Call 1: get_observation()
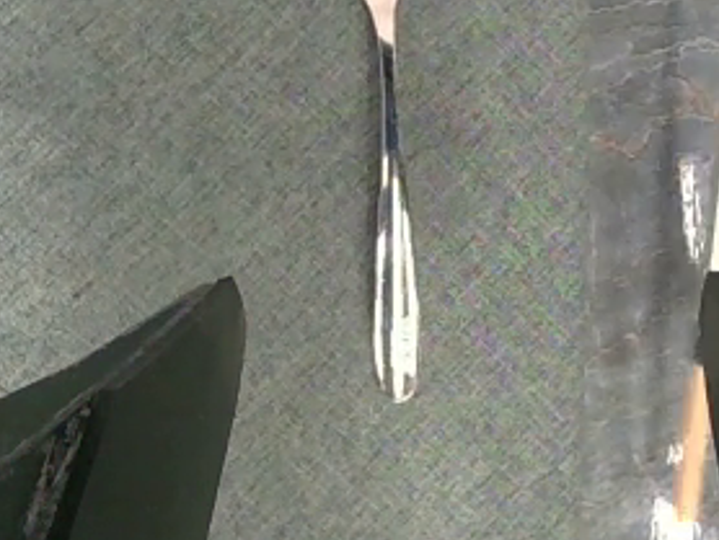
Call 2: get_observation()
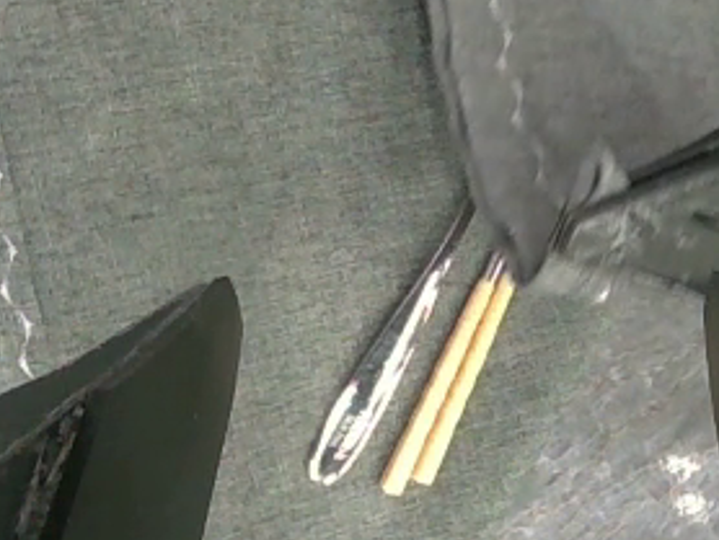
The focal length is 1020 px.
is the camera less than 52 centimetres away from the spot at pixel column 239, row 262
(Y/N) Y
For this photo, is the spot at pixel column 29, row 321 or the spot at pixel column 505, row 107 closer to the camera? The spot at pixel column 29, row 321
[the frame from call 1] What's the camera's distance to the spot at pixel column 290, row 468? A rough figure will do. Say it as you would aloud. Thirty-three centimetres
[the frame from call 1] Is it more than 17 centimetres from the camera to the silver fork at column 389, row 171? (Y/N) Y
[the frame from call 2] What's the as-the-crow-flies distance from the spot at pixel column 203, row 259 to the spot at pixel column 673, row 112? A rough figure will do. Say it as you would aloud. Nineteen centimetres
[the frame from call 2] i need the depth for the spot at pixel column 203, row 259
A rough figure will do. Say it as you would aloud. Thirty-three centimetres
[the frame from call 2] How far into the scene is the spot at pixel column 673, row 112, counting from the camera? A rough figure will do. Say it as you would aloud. Thirty-nine centimetres
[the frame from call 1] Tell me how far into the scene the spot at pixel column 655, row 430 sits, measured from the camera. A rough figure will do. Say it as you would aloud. Thirty-eight centimetres
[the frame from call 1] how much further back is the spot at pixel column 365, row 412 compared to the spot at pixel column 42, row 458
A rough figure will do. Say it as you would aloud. Twenty-five centimetres
